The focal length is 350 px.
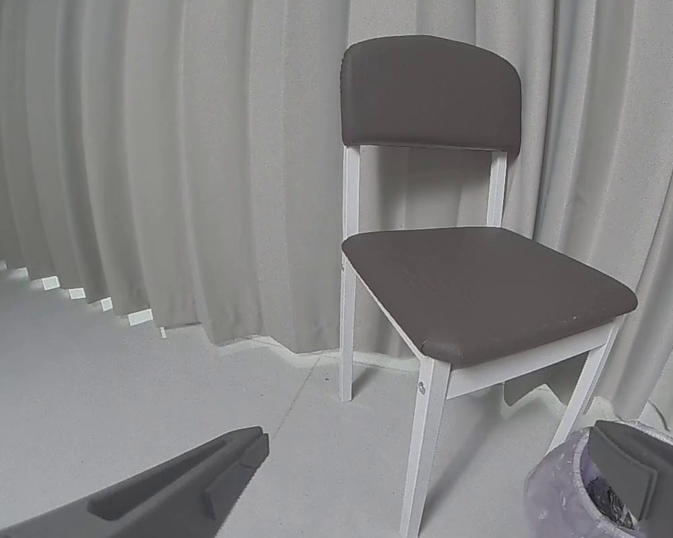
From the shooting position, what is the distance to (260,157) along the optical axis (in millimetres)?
806

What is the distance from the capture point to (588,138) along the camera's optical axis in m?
0.509

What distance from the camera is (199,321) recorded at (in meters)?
1.112

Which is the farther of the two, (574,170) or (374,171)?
(374,171)

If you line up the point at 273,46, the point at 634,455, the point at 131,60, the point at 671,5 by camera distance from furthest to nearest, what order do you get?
the point at 131,60, the point at 273,46, the point at 671,5, the point at 634,455

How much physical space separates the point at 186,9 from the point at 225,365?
0.888 m

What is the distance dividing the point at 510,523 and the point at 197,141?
3.410 feet

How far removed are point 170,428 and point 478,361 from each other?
0.729m

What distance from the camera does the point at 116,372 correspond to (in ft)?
3.019

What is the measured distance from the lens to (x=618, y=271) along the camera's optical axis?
585 millimetres

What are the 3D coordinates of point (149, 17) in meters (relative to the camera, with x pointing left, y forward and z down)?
(0.489, 0.718, -0.598)

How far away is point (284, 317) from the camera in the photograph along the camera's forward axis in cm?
96.3

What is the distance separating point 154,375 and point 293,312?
423mm

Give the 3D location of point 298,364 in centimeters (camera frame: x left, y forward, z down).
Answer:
(11.1, 97.7, 26.4)

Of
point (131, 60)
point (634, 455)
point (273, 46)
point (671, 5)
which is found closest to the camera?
point (634, 455)

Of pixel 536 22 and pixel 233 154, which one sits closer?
pixel 536 22

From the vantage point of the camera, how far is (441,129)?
1.980ft

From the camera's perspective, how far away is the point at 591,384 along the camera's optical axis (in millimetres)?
487

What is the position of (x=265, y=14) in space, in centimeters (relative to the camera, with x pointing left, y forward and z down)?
(18.2, 67.8, -55.2)

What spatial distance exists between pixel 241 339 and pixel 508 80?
0.977 metres

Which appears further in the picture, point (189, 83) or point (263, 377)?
point (263, 377)

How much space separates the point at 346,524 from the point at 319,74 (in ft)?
2.859

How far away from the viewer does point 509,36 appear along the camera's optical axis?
569 mm
